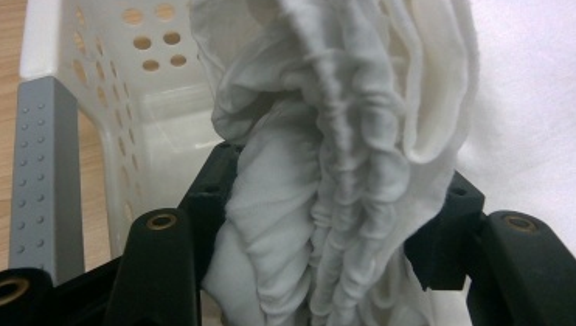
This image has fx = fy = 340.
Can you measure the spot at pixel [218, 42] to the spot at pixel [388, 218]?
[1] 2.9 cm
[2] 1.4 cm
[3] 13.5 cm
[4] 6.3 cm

4

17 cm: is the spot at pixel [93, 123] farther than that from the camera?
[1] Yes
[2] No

2

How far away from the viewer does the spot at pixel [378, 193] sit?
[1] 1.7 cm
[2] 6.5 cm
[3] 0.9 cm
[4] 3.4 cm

2

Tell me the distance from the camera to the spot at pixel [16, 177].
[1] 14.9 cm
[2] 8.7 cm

2

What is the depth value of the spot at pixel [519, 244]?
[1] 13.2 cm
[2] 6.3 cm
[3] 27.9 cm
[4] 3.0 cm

2

